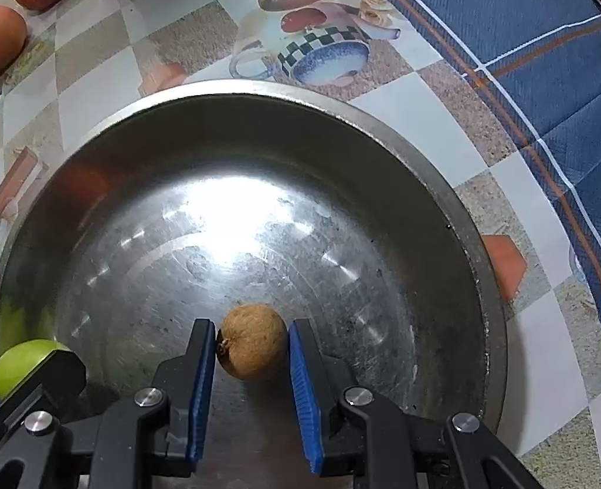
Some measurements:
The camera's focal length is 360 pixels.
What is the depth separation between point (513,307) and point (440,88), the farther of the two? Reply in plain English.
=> Roughly 2.6 cm.
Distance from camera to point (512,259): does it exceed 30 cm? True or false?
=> False.
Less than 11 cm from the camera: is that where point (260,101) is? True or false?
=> False.
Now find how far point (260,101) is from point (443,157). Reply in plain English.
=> About 8.4 cm, straight-line.
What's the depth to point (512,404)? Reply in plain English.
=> Somewhere near 12.4 cm.
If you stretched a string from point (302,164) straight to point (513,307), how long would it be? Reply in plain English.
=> Best guess: 11.0 cm.
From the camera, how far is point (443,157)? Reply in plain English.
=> I'd say 15.1 cm.
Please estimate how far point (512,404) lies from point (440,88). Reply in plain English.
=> 14.9 cm
